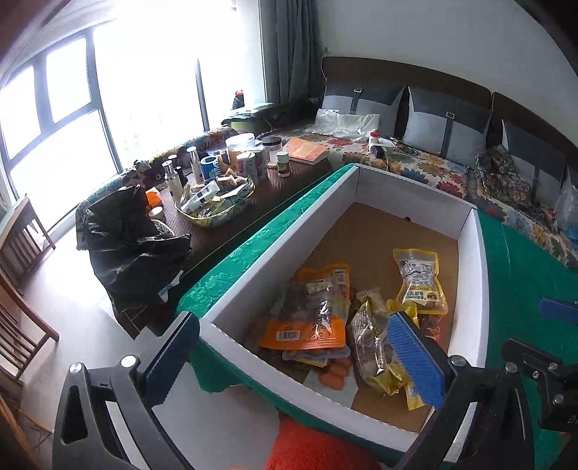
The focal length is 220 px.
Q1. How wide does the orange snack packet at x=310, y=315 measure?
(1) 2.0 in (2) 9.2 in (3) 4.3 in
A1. (3)

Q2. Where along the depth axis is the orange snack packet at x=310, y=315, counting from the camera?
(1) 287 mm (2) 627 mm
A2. (1)

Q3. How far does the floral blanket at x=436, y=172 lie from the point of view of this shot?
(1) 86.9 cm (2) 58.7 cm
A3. (1)

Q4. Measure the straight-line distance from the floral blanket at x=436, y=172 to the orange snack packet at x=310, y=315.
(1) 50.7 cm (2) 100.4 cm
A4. (2)

